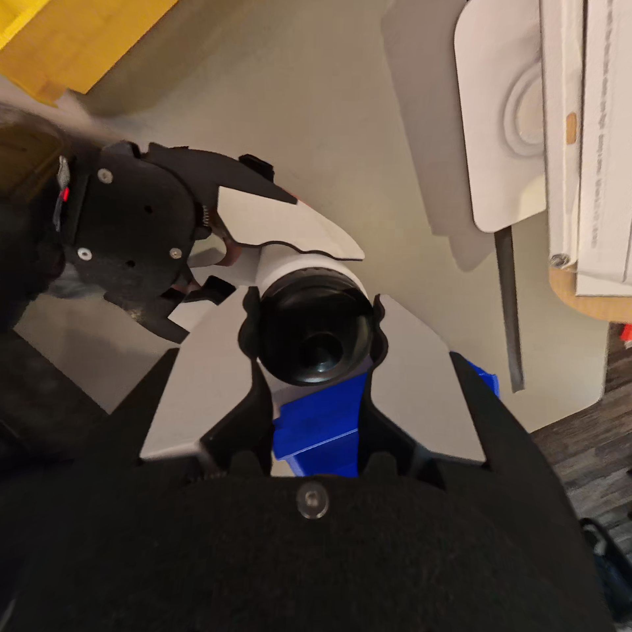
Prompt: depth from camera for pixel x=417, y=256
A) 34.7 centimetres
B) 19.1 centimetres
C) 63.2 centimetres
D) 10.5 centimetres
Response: A) 34.7 centimetres

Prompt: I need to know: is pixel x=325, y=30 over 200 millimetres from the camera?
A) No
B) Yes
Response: B) Yes

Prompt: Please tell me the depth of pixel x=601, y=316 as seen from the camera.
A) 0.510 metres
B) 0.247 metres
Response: B) 0.247 metres

